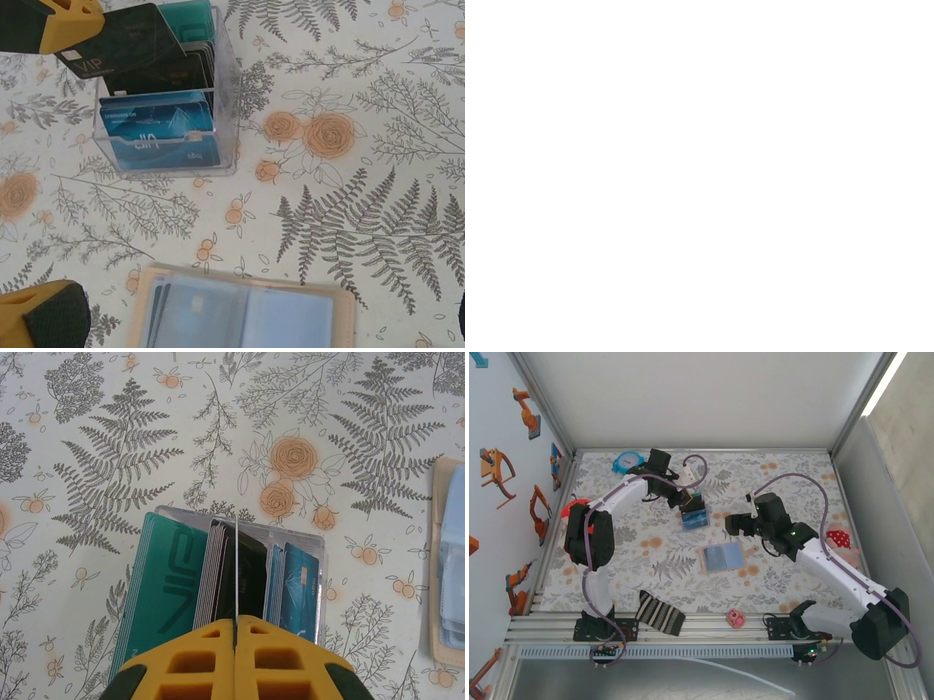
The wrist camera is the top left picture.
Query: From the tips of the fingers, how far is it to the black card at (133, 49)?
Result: I estimate 215 millimeters.
